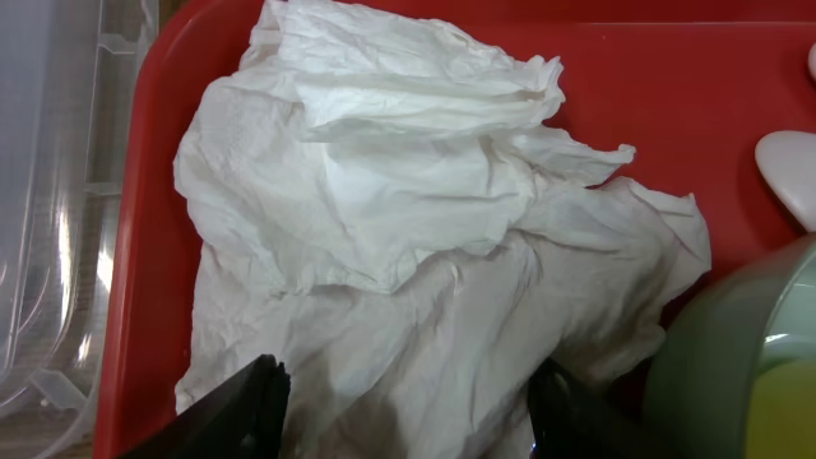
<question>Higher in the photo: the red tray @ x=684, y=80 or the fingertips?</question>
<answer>the red tray @ x=684, y=80</answer>
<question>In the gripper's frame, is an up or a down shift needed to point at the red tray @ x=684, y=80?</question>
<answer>up</answer>
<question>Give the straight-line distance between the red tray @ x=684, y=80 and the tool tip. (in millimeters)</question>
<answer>roughly 132 millimetres</answer>
